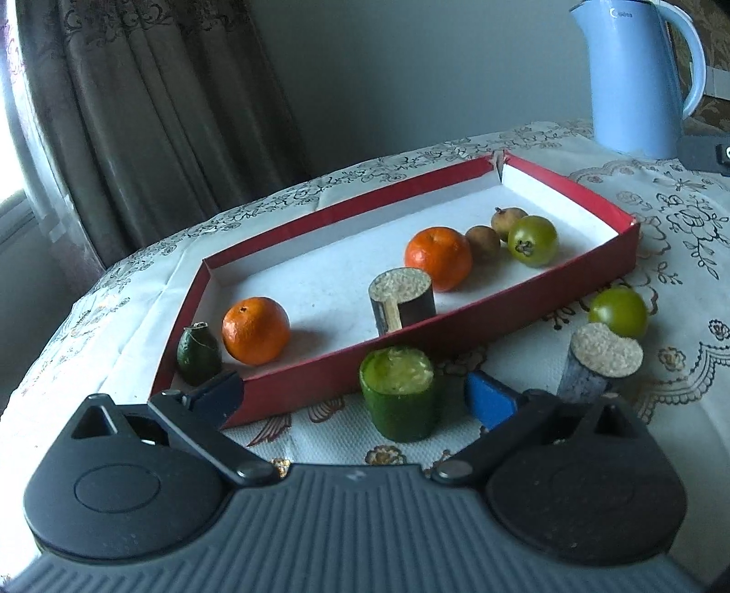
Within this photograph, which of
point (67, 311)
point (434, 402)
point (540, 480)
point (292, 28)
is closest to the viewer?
point (540, 480)

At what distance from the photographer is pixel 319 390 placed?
16.3cm

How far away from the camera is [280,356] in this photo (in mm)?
211

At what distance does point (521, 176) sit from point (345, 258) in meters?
0.184

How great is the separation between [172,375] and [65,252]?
0.676 metres

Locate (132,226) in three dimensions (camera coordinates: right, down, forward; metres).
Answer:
(-0.490, -0.138, 0.624)

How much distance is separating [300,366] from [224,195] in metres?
0.848

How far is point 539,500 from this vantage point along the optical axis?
46 millimetres

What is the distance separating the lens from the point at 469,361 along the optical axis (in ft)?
0.549

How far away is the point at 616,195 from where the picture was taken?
0.820ft

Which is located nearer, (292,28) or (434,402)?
(434,402)

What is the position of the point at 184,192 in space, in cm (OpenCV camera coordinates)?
(-42.9, -24.2, 75.2)

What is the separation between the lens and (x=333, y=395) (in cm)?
16.8

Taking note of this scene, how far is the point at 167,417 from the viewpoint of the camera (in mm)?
78

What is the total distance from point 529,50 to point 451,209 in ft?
2.768

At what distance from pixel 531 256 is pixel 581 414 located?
0.134m

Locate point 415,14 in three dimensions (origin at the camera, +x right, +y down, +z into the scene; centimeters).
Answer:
(17.8, -82.5, 76.2)

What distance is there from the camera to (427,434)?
14.0 centimetres

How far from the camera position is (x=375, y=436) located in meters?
0.149

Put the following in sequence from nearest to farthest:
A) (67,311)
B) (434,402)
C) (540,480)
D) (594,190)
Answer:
(540,480)
(434,402)
(594,190)
(67,311)

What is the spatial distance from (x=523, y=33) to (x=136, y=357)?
44.44 inches

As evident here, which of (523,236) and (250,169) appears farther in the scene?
(250,169)

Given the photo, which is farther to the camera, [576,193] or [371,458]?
[576,193]
